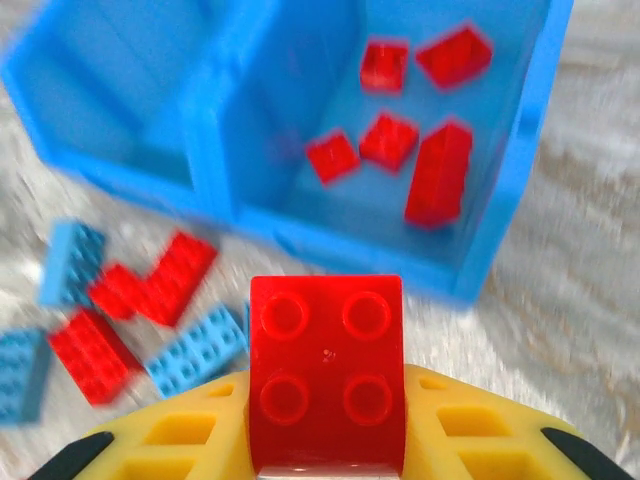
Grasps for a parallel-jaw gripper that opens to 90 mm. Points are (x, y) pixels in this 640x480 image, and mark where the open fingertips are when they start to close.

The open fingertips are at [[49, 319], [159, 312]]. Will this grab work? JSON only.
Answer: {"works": false, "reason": "finger_hits_object"}

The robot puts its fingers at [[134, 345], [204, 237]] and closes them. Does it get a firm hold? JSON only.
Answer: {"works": false, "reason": "blocked"}

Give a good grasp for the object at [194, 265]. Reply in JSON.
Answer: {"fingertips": [[64, 372], [139, 263]]}

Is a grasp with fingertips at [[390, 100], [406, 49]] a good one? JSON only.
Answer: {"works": true}

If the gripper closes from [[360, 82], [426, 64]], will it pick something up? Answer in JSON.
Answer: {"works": false, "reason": "blocked"}

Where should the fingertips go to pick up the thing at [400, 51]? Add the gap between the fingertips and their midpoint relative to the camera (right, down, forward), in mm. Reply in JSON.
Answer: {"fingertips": [[381, 113], [386, 36]], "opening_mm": 76, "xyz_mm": [50, -131, 306]}

